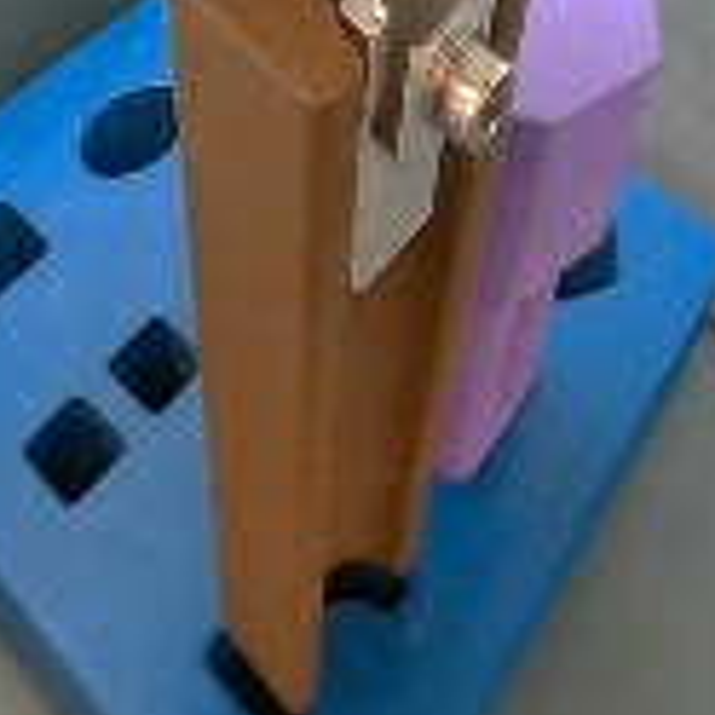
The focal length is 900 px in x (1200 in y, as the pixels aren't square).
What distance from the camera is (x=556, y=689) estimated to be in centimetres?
28.7

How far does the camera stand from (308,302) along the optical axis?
124 millimetres

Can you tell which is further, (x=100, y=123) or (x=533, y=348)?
(x=100, y=123)

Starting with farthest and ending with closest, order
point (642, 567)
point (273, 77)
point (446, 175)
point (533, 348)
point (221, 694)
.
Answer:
point (642, 567), point (533, 348), point (221, 694), point (446, 175), point (273, 77)

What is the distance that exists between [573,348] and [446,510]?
0.214 ft

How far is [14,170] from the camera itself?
1.008 ft

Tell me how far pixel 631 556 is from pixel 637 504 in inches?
0.66

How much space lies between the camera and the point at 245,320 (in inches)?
5.30

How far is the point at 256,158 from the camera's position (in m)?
0.114

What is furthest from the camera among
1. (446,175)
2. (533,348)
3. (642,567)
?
(642,567)

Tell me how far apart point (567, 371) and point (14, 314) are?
0.174 meters

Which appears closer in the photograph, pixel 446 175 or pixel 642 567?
pixel 446 175

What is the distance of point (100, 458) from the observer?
273mm

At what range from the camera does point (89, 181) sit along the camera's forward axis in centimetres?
30.9

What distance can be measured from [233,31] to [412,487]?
0.359ft

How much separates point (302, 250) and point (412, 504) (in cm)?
9.5

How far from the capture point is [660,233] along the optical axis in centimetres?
32.1

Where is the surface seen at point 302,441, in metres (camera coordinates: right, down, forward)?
(-0.009, 0.010, 0.143)

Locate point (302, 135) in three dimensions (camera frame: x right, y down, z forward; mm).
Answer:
(-7, -20, 106)

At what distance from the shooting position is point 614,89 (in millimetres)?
190

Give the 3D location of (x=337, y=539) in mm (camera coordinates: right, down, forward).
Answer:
(-5, 32, 216)

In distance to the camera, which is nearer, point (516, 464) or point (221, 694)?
point (221, 694)

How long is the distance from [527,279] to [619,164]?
2.9 centimetres
